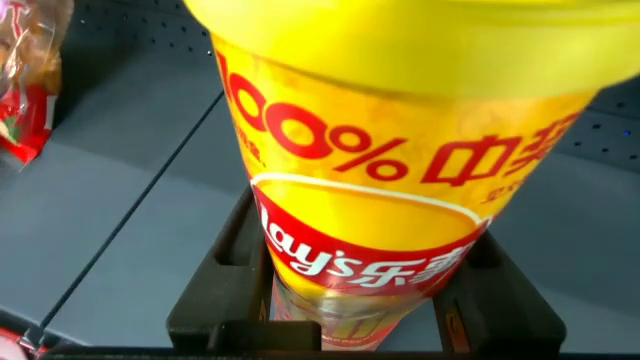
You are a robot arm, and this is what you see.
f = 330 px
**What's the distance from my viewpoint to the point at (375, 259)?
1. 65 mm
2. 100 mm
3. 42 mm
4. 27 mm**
1

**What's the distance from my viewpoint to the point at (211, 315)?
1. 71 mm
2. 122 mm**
1

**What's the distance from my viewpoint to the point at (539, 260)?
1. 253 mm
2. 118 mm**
1

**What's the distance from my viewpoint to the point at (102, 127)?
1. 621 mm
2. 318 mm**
2

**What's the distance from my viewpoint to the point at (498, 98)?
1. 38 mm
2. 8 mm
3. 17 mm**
1

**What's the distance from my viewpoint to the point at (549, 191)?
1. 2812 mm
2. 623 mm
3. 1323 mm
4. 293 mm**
4

